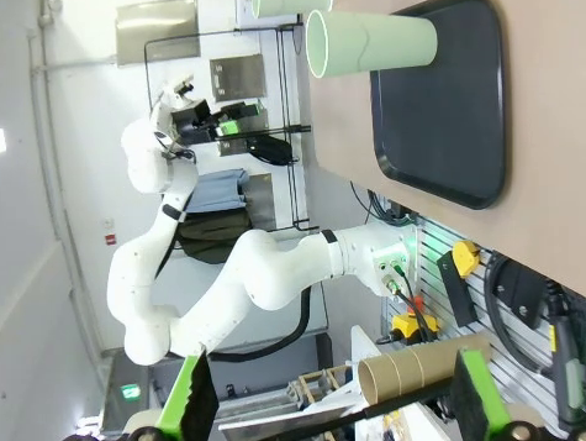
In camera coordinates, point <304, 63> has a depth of 14 ft.
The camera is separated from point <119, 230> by 14 ft.
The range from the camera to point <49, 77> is 13 ft.
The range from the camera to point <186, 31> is 13 ft.
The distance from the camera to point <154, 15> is 13 ft.
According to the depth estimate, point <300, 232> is 15 ft from the camera.
